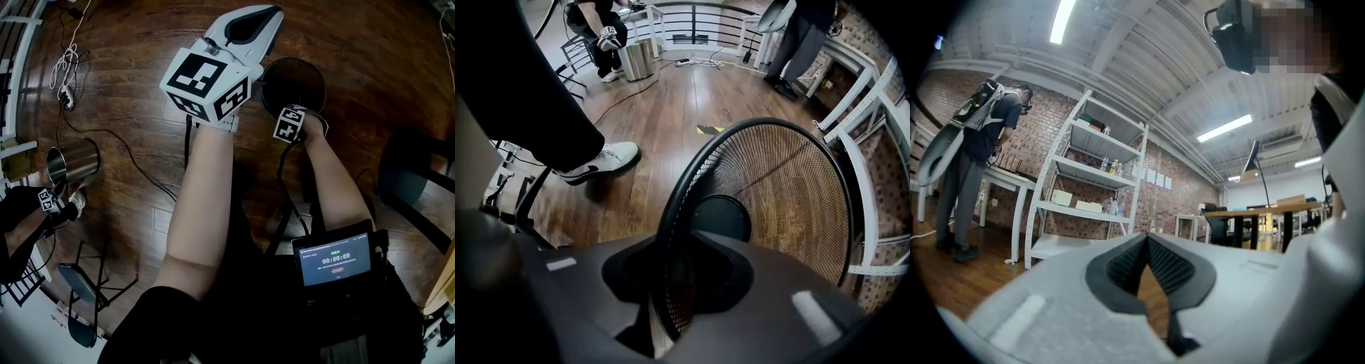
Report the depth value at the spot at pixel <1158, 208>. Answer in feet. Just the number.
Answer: 6.8
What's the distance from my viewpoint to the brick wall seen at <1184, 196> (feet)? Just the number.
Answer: 8.6
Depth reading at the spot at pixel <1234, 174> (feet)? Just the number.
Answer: 11.5
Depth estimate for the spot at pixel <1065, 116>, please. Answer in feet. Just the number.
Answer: 4.3
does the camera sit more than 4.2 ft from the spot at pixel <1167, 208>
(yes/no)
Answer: yes
